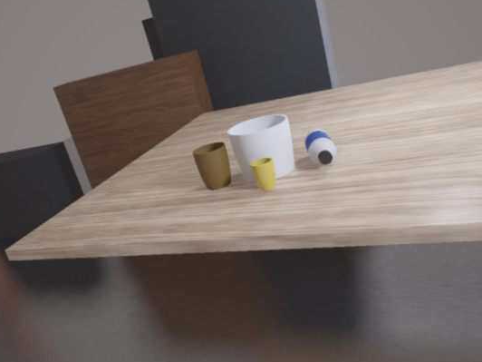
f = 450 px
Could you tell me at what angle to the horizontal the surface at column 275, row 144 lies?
87°.

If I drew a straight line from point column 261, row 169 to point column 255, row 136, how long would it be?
8.0 centimeters.

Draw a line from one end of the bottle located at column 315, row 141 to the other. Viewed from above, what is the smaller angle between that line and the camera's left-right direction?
89°.

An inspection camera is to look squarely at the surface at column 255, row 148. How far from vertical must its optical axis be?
87°.

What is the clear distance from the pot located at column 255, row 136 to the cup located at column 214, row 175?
1.4 centimeters.

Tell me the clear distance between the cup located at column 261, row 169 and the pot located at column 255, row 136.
0.8 centimeters.

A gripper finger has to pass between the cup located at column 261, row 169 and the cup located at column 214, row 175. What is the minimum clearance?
8.2 centimeters.

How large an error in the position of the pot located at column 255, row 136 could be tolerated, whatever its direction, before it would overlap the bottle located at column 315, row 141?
3.3 centimeters.

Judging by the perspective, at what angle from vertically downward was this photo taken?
71°.

